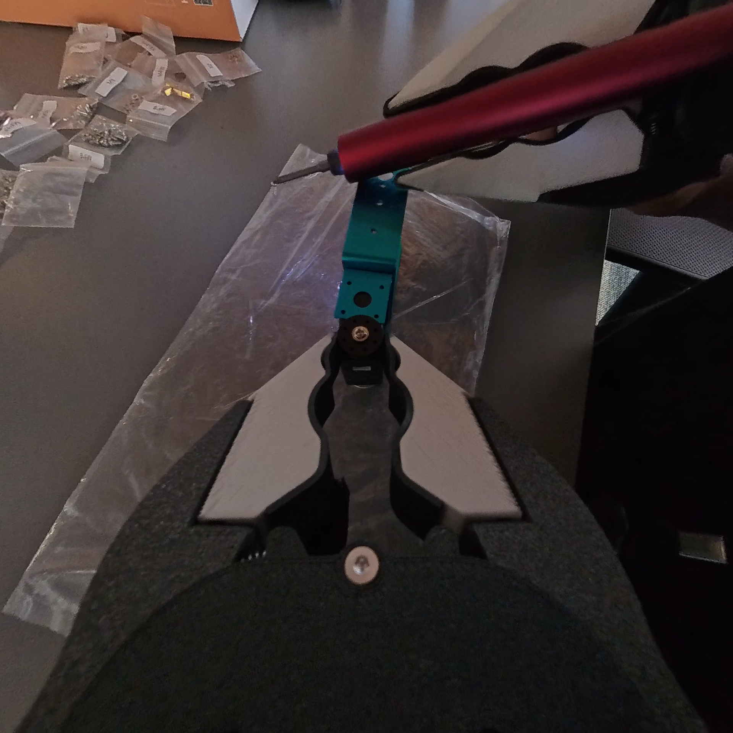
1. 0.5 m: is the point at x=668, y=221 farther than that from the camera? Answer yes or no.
no
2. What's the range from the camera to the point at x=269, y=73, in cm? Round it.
27
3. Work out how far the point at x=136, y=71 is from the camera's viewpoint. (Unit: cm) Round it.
26
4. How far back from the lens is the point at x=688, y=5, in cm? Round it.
11
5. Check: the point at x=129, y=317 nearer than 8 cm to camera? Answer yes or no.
no
